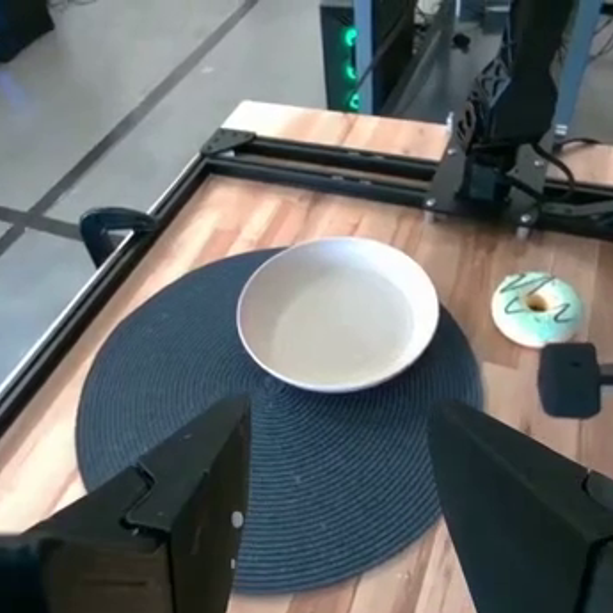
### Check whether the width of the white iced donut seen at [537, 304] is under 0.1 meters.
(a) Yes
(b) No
a

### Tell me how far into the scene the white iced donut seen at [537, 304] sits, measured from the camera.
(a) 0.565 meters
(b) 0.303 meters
a

